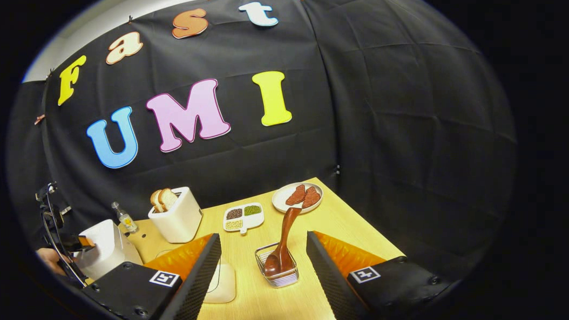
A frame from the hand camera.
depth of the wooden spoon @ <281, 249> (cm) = 32
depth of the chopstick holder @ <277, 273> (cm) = 27
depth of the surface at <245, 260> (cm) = 40
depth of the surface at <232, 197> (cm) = 85
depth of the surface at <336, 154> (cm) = 101
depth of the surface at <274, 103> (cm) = 80
